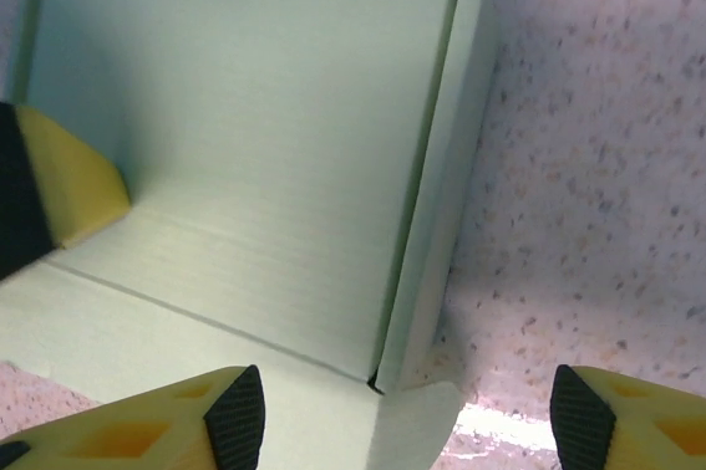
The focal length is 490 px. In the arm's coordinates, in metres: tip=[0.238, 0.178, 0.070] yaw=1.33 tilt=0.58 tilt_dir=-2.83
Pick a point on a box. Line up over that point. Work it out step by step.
Box: at (283, 108)
Going straight down, the gripper lands at: (472, 324)
Error right in the image ≈ -0.042 m
Error up in the image ≈ 0.063 m
Image right, in the arm's axes = (cos(yaw), sin(yaw)) = (cos(1.33), sin(1.33)) = (0.238, 0.971)
Image up, in the arm's axes = (-sin(yaw), cos(yaw)) = (-0.971, 0.238)
Move = error right × image right + error up × image up = -0.042 × (0.238, 0.971) + 0.063 × (-0.971, 0.238) = (-0.071, -0.026) m
Goal = tip + move = (0.238, 0.178) + (-0.071, -0.026) = (0.167, 0.152) m
Length of the move = √((-0.071)² + (-0.026)²) = 0.076 m
Lined up before moving (within 0.02 m)? 0.076 ≥ 0.02, so no
